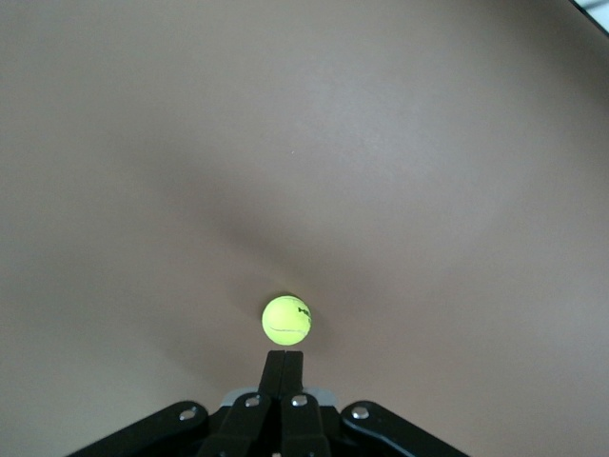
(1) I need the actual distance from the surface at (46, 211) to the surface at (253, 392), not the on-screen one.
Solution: Estimated: 54.0 cm.
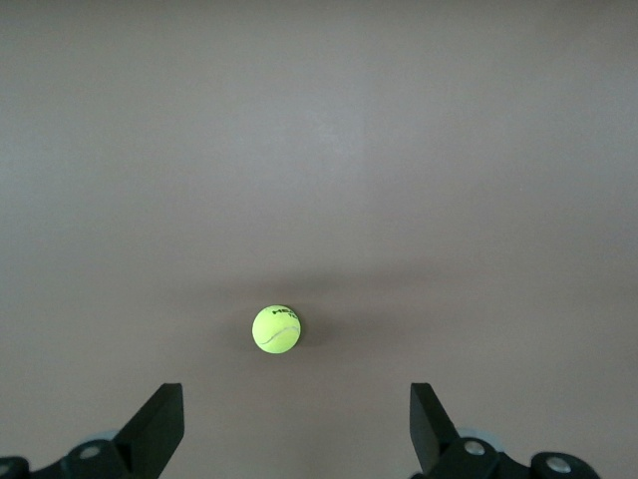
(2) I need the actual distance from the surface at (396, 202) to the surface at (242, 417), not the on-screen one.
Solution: Estimated: 40.4 cm.
